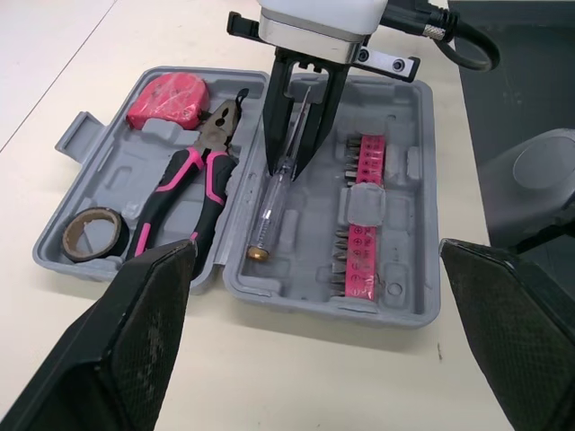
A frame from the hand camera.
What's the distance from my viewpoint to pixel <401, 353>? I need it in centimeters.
Approx. 18.4 centimeters.
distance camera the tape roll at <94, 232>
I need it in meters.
Approx. 0.230 meters.
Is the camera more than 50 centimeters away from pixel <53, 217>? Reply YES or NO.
NO.
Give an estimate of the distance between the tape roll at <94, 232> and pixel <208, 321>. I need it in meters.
Approx. 0.100 meters.
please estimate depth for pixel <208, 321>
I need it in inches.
Approx. 7.9 inches.
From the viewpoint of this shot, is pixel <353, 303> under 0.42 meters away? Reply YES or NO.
YES.
